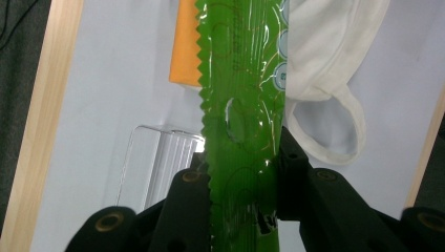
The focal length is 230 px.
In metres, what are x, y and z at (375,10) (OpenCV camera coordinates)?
(0.164, -0.126, 0.244)

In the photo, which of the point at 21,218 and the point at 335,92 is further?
the point at 21,218

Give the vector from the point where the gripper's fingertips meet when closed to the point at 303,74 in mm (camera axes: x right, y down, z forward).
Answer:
(88, -70, 160)

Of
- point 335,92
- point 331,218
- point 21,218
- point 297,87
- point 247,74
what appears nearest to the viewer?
point 331,218

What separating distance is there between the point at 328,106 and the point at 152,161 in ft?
0.83

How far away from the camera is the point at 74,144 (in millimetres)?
345

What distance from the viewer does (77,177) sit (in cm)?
34.6

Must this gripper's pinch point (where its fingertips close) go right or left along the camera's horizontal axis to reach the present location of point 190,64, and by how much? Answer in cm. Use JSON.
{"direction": "left", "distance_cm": 4.6}

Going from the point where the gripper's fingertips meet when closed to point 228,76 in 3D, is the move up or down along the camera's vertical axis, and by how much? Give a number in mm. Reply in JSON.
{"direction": "up", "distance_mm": 24}

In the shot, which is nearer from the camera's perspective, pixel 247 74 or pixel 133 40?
pixel 247 74

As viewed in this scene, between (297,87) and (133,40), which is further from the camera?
(133,40)

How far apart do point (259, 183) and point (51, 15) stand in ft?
1.47

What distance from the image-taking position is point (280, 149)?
8.4 centimetres

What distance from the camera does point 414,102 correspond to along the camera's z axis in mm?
287

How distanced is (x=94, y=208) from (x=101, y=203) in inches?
0.60

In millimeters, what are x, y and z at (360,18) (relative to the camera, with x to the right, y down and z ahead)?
(155, -122, 255)

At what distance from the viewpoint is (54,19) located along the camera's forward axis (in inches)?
14.13

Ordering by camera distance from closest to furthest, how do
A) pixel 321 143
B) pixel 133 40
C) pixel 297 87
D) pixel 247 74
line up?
1. pixel 247 74
2. pixel 297 87
3. pixel 321 143
4. pixel 133 40

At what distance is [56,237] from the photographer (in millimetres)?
352

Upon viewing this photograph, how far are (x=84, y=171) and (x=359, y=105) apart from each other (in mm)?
382

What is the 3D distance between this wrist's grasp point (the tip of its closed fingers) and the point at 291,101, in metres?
0.21

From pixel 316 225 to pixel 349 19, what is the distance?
0.28 metres

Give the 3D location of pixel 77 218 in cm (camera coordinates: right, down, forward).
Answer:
(-22.2, 14.2, 34.7)

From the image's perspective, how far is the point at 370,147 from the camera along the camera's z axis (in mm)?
294

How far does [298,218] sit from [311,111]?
9.55 inches

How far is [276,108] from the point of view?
8.0cm

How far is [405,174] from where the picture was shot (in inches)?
11.49
